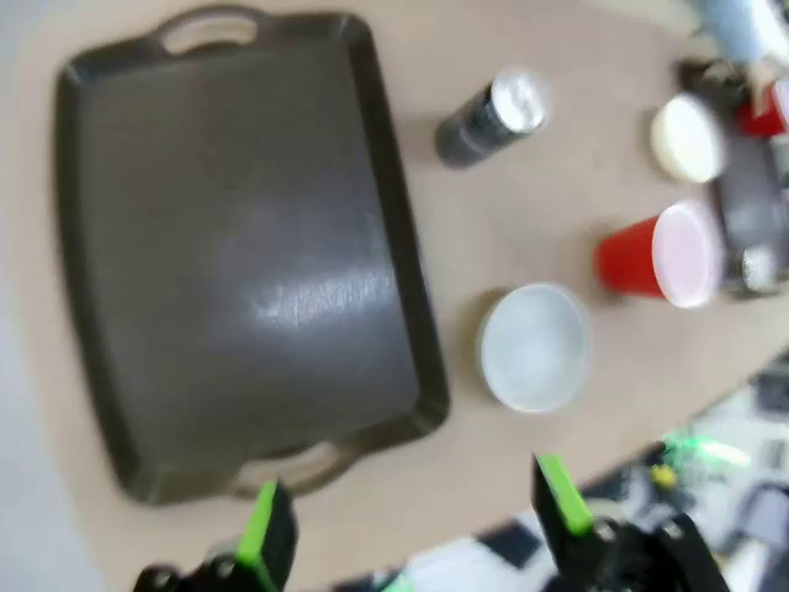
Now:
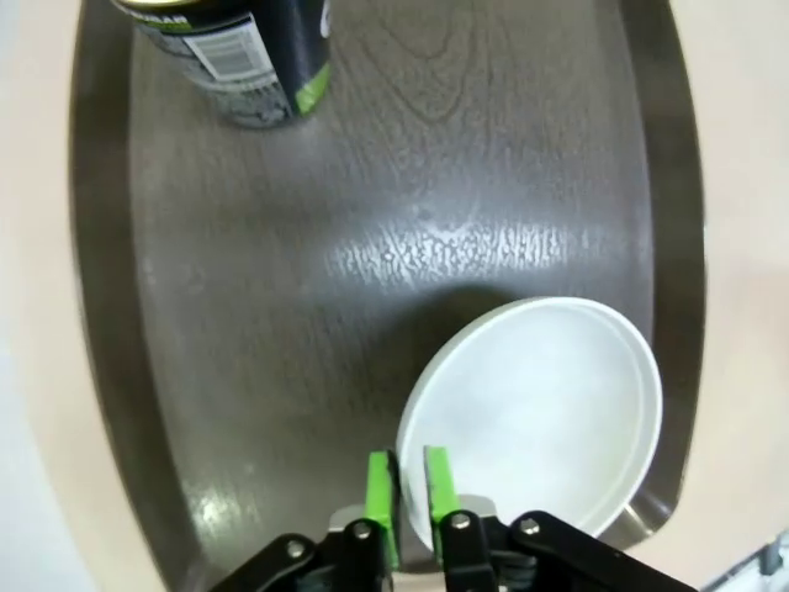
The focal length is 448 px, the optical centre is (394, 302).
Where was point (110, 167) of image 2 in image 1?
[75, 230]
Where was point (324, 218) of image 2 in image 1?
[184, 247]
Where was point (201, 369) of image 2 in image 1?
[128, 334]
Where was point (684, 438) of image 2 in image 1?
[434, 355]
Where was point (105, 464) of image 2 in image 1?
[77, 401]
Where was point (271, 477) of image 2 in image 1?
[170, 395]
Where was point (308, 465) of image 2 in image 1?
[189, 385]
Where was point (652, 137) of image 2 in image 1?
[377, 168]
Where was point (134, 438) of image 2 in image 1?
[94, 376]
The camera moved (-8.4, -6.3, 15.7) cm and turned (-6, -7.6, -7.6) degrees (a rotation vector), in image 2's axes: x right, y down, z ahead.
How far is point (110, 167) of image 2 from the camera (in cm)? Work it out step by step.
Match in image 1: (75, 230)
Lens distortion: too large to triangulate
Depth by eye: about 15.5 cm
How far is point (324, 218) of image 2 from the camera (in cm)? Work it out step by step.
Match in image 1: (184, 247)
Lens distortion: too large to triangulate
Depth by eye: about 17.9 cm
